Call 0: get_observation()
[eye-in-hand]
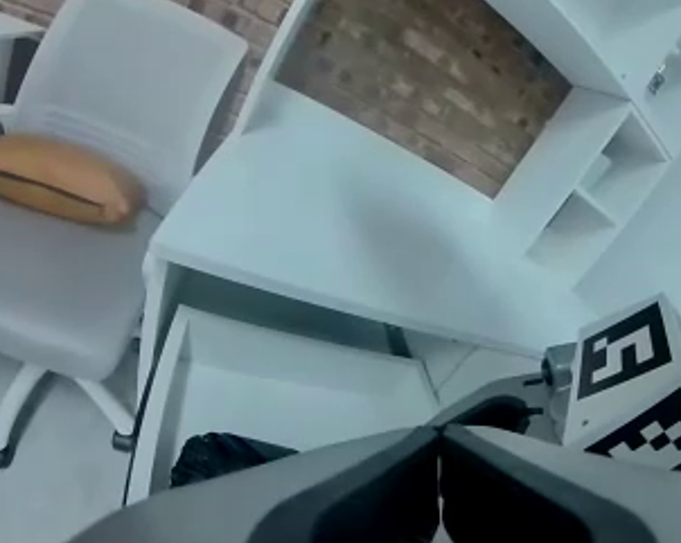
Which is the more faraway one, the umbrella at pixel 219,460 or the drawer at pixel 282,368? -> the drawer
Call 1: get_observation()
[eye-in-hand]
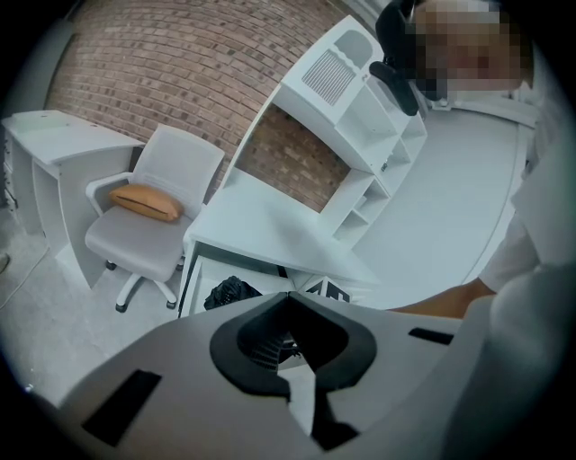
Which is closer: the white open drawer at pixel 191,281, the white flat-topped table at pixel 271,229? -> the white open drawer
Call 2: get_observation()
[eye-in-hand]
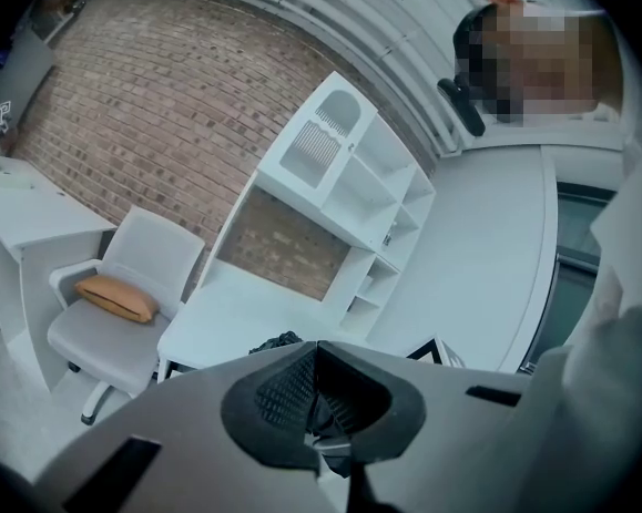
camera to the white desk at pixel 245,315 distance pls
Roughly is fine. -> approximately 562 millimetres
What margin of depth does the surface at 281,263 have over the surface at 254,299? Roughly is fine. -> approximately 256 millimetres
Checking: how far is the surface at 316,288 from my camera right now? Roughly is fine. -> approximately 1119 millimetres
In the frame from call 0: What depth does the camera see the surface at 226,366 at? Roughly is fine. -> approximately 446 millimetres
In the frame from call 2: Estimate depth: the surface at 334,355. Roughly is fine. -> approximately 86 millimetres
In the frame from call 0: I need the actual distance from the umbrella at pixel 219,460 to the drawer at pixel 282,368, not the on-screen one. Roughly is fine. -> approximately 171 millimetres
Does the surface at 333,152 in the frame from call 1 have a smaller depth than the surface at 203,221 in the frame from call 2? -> nope
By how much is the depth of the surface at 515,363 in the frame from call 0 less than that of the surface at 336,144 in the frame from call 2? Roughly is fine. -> 212 millimetres
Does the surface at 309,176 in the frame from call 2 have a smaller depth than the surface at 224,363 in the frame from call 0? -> nope
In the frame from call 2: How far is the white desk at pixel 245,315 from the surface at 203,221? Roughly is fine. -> approximately 547 millimetres
